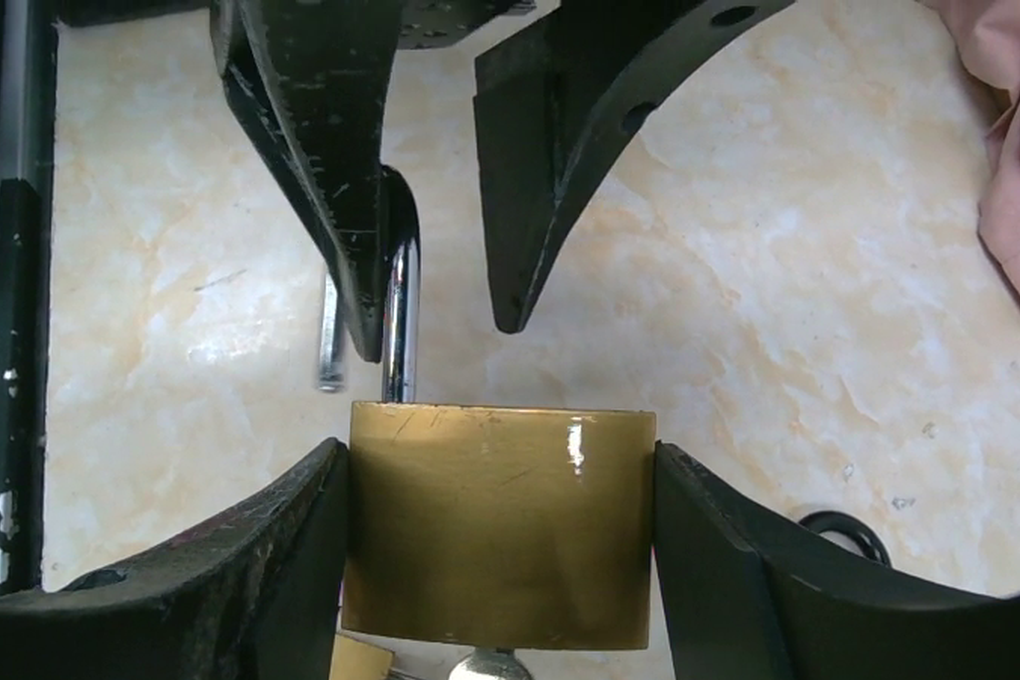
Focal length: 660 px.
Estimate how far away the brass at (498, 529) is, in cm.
13.1
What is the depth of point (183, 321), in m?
0.242
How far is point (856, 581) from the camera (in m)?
0.072
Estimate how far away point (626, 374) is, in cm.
26.4
